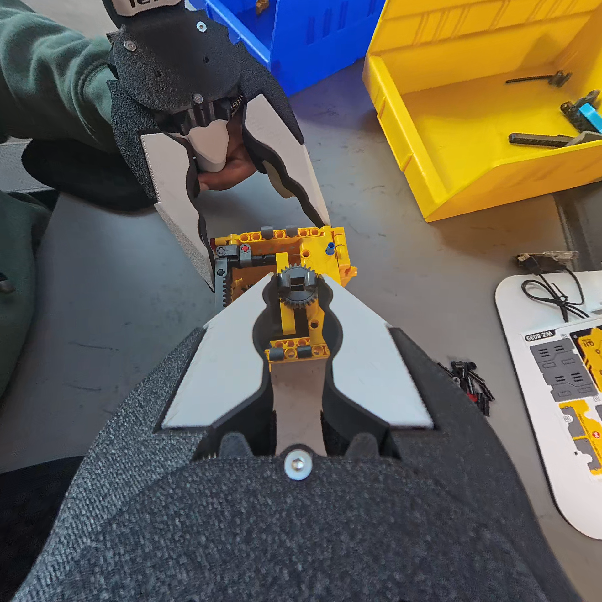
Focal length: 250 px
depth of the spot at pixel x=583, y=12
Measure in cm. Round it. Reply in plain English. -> The scene depth at the spot at pixel x=583, y=12 is 30 centimeters.
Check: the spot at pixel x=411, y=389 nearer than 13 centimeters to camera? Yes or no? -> yes
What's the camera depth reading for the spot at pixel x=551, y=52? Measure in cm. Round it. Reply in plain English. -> From the lens, the spot at pixel x=551, y=52 is about 33 centimeters away.
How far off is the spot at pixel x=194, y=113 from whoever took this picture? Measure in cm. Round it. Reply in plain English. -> The z-distance from the camera to the spot at pixel x=194, y=113 is 16 centimeters.
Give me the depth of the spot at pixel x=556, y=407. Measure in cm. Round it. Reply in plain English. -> The spot at pixel x=556, y=407 is at a depth of 23 centimeters.
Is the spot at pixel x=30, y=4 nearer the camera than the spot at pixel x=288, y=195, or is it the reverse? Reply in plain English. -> Between the spot at pixel x=30, y=4 and the spot at pixel x=288, y=195, the one that comes first in depth is the spot at pixel x=288, y=195.
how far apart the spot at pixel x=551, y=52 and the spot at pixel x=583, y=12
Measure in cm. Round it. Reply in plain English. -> In the real scene, the spot at pixel x=551, y=52 and the spot at pixel x=583, y=12 are separated by 4 centimeters, point to point.
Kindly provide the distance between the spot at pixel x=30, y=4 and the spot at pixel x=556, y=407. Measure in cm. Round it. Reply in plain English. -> The segment joining the spot at pixel x=30, y=4 and the spot at pixel x=556, y=407 has a length of 95 centimeters.
